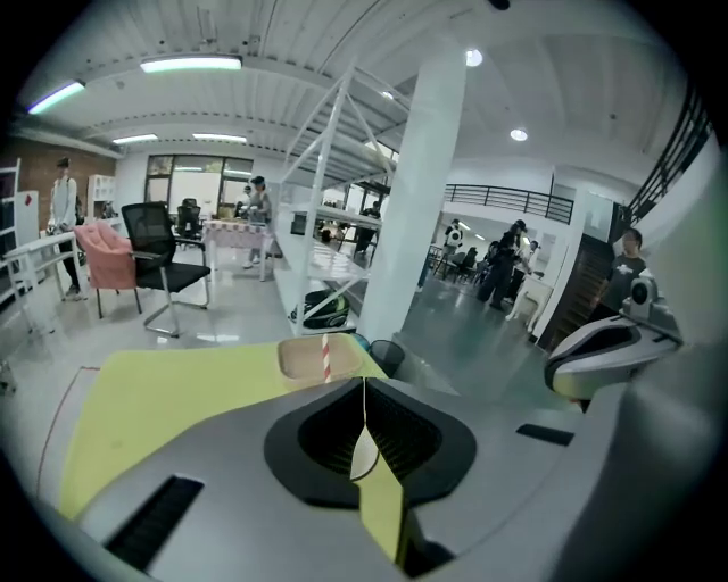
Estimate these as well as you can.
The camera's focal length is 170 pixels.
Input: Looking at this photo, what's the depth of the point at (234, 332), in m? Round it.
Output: 1.27 meters.
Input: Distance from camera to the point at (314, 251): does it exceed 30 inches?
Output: Yes.
